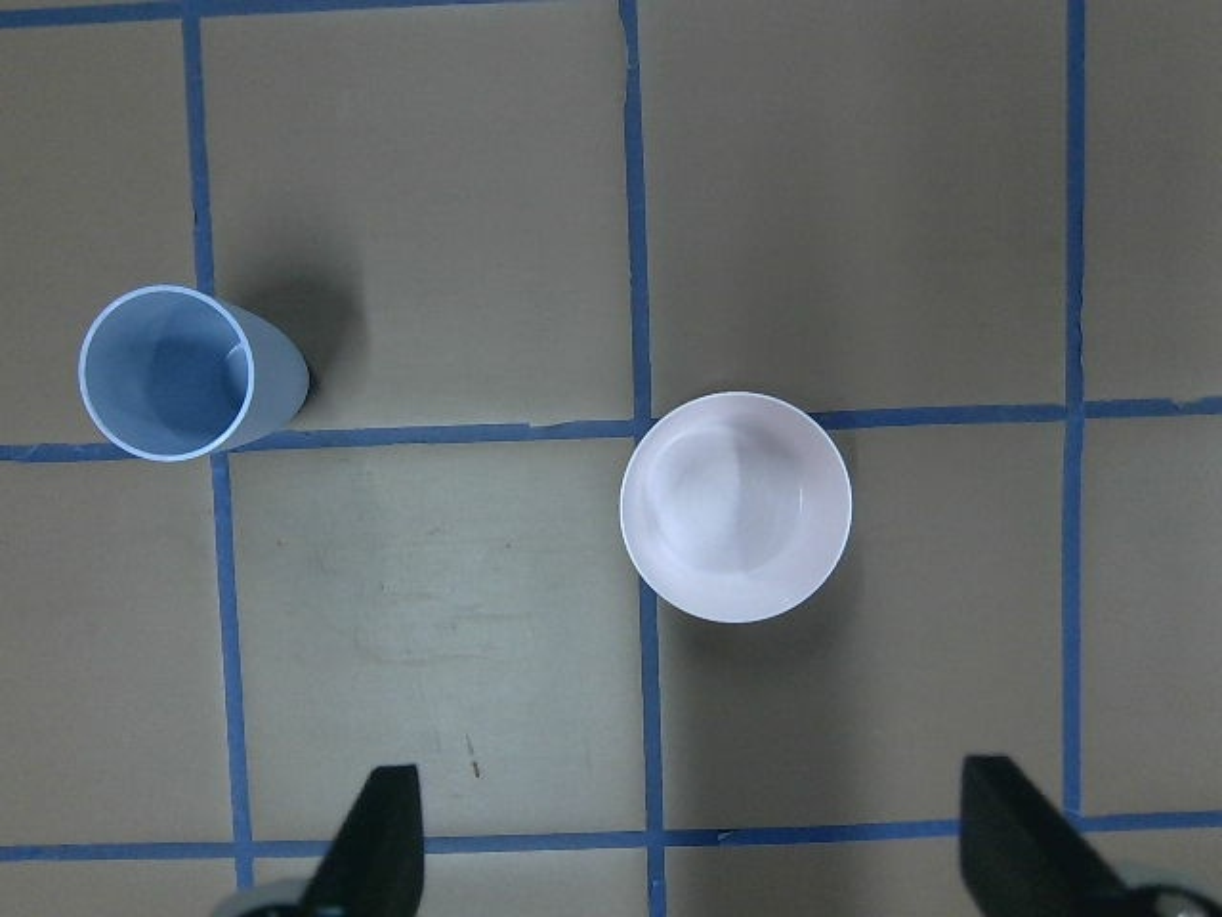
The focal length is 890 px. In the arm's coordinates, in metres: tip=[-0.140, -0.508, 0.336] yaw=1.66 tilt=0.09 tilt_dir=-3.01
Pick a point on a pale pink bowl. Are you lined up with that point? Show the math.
Pale pink bowl: at (736, 505)
Where the gripper would land: (647, 556)
Error right in the picture ≈ 0.050 m
Error up in the picture ≈ 0.025 m
Picture right, in the arm's axes = (cos(yaw), sin(yaw)) = (cos(1.66), sin(1.66)) = (-0.089, 0.996)
Picture up, in the arm's axes = (-sin(yaw), cos(yaw)) = (-0.996, -0.089)
Move = error right · picture right + error up · picture up = 0.050 · (-0.089, 0.996) + 0.025 · (-0.996, -0.089) = (-0.029, 0.048) m
Target = tip + move = (-0.140, -0.508) + (-0.029, 0.048) = (-0.169, -0.460) m
Length of the move = √((-0.029)² + 0.048²) = 0.056 m
Lined up (within 0.02 m)? 0.056 ≥ 0.02, so no
